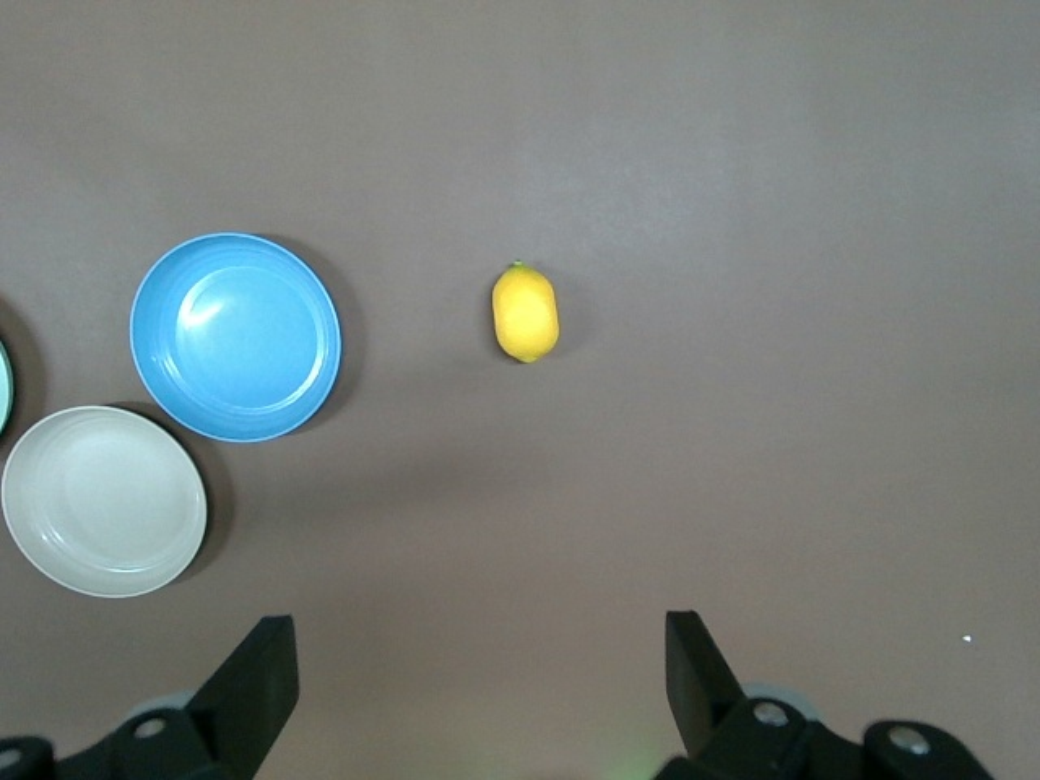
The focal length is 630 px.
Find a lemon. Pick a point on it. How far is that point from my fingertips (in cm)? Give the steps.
Where the fingertips would meet: at (482, 621), depth ≈ 16.4 cm
Lemon: at (527, 312), depth ≈ 55.6 cm
Forward = object depth - fingertip depth = 55.6 - 16.4 = 39.2 cm
Right of the fingertips ≈ 1.4 cm
Down from the fingertips ≈ -13.0 cm
Straight-line distance = √(forward² + right² + down²) = √(39.2² + 1.4² + (-13.0)²) = 41.3 cm
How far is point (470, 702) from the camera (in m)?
0.689
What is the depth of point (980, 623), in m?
0.678
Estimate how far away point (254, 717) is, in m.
0.125
